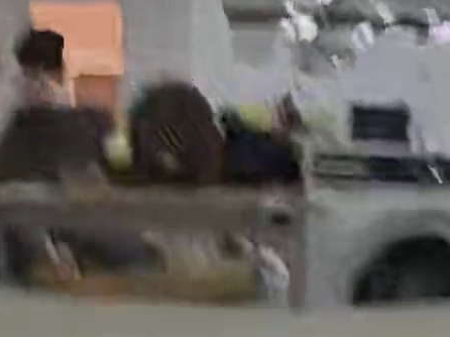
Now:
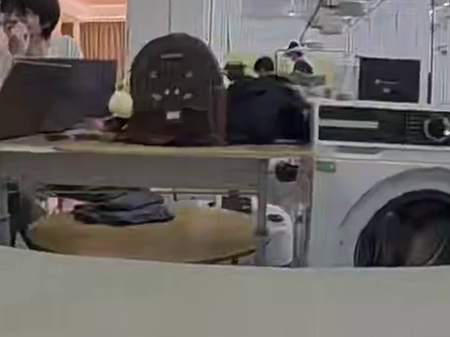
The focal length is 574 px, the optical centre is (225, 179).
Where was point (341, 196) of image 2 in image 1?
[334, 239]
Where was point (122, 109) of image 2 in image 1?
[120, 157]
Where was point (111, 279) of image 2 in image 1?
[111, 319]
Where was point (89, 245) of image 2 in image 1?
[86, 286]
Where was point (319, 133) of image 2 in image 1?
[312, 179]
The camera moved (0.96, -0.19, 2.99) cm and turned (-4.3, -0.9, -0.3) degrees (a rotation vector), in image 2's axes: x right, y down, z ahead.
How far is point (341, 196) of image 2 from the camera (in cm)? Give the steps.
In image 1: (334, 239)
Lens distortion: small
With the camera's turn undone = (334, 239) rotated by (4.3, 0.9, 0.3) degrees = (343, 196)
Disparity in x = 343 − 341 = 2 px, too small to triangulate
Estimated depth ≈ 134.8 cm
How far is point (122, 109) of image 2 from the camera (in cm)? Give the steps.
In image 1: (120, 157)
Lens distortion: small
With the camera's turn undone = (120, 157) rotated by (4.3, 0.9, 0.3) degrees = (129, 113)
Disparity in x = 129 − 122 = 7 px, too small to triangulate
Estimated depth ≈ 131.7 cm
